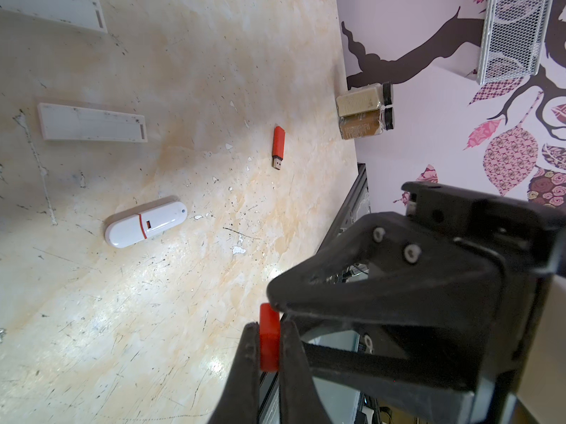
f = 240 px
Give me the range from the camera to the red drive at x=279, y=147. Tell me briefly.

It's roughly 12.5 inches from the lens.

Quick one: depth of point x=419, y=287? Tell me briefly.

Its depth is about 3.5 inches.

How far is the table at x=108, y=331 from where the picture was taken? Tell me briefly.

It's roughly 5.9 inches from the lens.

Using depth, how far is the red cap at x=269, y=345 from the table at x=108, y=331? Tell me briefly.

About 5.1 inches apart.

